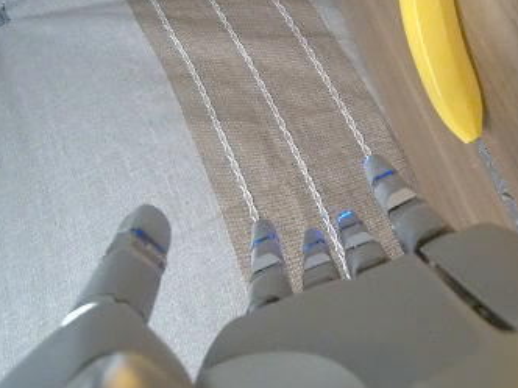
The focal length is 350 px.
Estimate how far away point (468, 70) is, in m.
0.246
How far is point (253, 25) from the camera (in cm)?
68.8
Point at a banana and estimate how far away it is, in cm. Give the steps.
Location: (437, 14)
Edge pixels: (404, 29), (459, 21)
Apparent size = √((459 - 404)² + (29 - 21)²) = 56 px
True size ≈ 3.7 cm
Distance = focal length · true size / apparent size = 350 · 3.7 / 56 = 23.1 cm
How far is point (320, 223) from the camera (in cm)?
55.5
